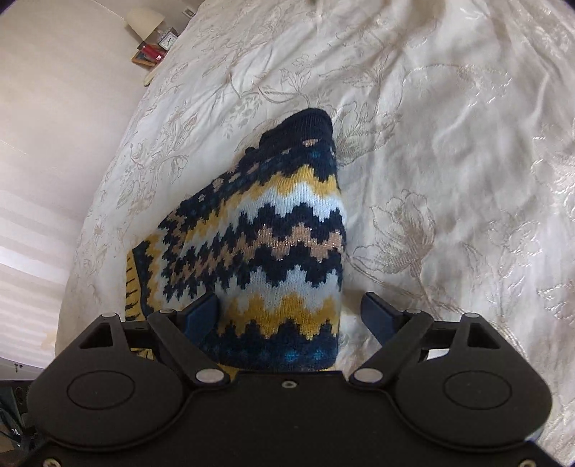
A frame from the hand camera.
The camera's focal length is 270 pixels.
### How far away from the viewer does the surface at (273,44) sit? Answer in m.
0.298

### Which is nearer to the camera, would you say: the surface at (466,106) or the surface at (194,42)?
surface at (466,106)

### What distance is the surface at (488,101) from the camera at? Answer in m.
0.121

